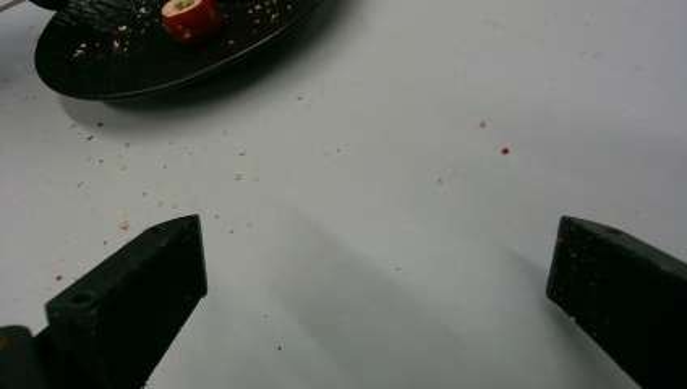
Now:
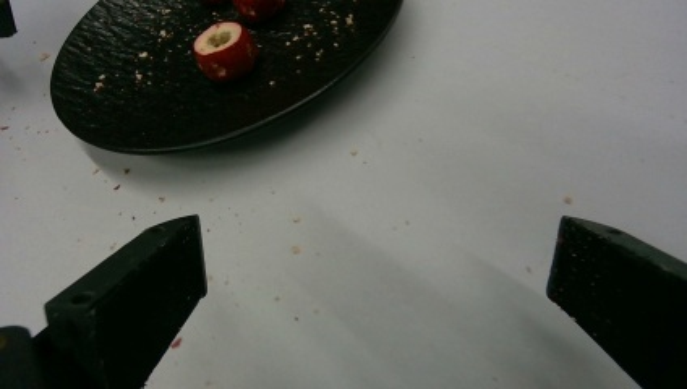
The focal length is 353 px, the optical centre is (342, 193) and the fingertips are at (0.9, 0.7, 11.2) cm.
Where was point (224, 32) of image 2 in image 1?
out of view
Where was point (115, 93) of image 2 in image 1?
[93, 58]
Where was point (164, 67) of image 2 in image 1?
[140, 37]
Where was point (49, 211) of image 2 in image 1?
[27, 160]
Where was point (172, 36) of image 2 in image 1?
[151, 12]
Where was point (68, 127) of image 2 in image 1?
[46, 82]
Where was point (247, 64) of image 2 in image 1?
[209, 26]
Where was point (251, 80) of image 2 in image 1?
[214, 42]
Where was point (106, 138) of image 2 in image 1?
[78, 88]
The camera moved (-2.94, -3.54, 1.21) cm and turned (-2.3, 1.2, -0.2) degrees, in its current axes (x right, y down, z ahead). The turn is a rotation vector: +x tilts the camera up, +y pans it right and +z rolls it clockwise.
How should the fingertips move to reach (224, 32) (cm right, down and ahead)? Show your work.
Same point in image 1: out of view, so can't triangulate
Depth ≈ 17.8 cm
Right of the camera = (x - centre x) * depth / focal length = (224 - 342) * 17.8 / 353 = -6.0 cm
Down from the camera = (y - centre y) * depth / focal length = (32 - 193) * 17.8 / 353 = -8.1 cm
From the fingertips = (right, down, depth) - fingertips = (-6.0, -8.1, 17.8) - (0.9, 0.7, 11.2) = (-6.9, -8.8, 6.6) cm
If I closed now, would that point be between the fingertips? no
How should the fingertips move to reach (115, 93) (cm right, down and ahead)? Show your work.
Same point in image 1: (93, 58)
Lens distortion: small
With the camera's turn undone = (93, 58) rotated by (2.3, -1.2, 0.2) degrees = (78, 38)
Shift in y = 38 - 93 = -55 px
Pixels from centre = 38 - 193 = -155 px
Depth = (focal length * move down - pixels from centre * move ahead) / shift = (353 * (-3.54) - (-155) * 1.21) / (-55) = (-1249.62 - (-187.55)) / (-55) = -1062.07 / (-55) = 19.3 cm
Right of the camera ≈ -12.5 cm
Down from the camera ≈ -5.6 cm
From the fingertips = (right, down, depth) - fingertips = (-12.5, -5.6, 19.3) - (0.9, 0.7, 11.2) = (-13.4, -6.3, 8.1) cm
If I closed now, would that point be between the fingertips? no
